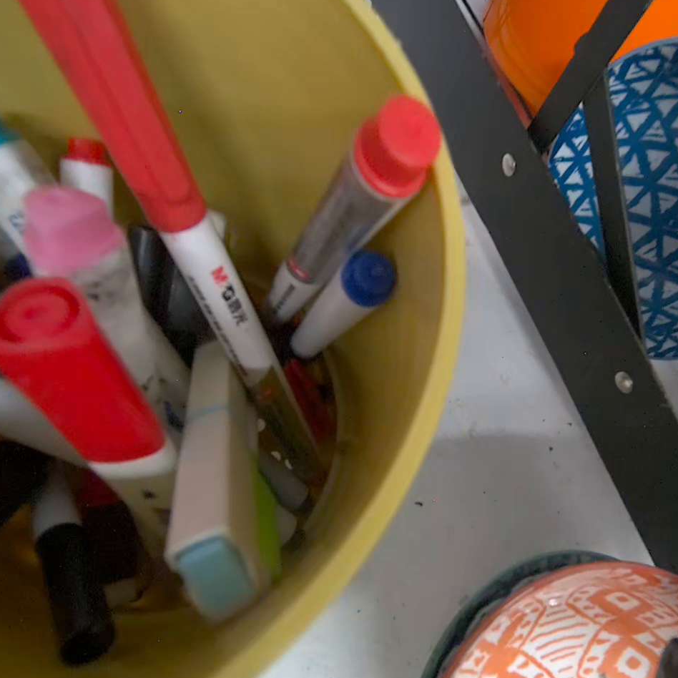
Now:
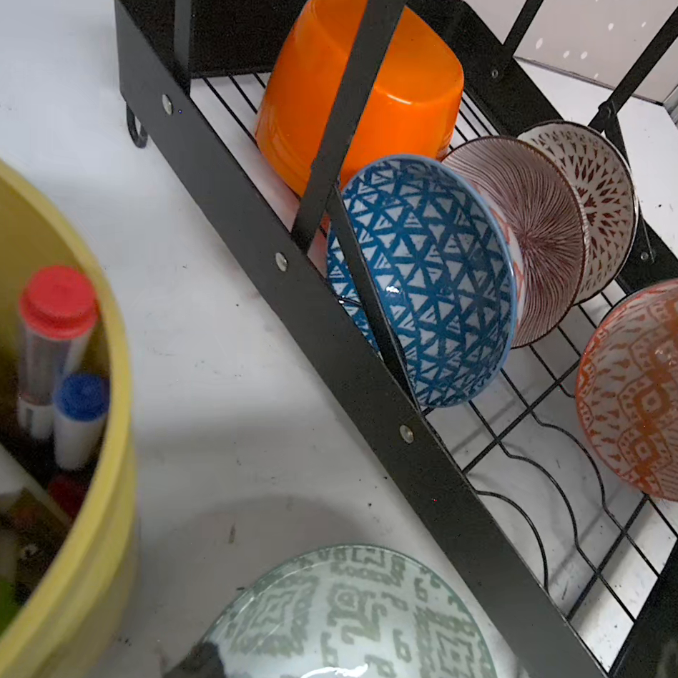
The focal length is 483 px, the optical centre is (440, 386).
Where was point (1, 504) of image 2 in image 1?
[251, 378]
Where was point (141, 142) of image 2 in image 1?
hidden
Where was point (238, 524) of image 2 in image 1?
hidden
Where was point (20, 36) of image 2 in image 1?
out of view
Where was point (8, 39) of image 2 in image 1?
out of view
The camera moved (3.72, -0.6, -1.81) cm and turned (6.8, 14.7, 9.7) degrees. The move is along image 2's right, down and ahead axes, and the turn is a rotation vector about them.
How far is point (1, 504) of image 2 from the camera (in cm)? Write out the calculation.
Same point in image 1: (251, 378)
Lens distortion: small, but non-square pixels can throw off triangulation
Estimated depth: about 12.6 cm
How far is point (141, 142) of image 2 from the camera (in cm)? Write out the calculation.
Same point in image 1: hidden, so can't triangulate
Estimated depth: about 27.9 cm
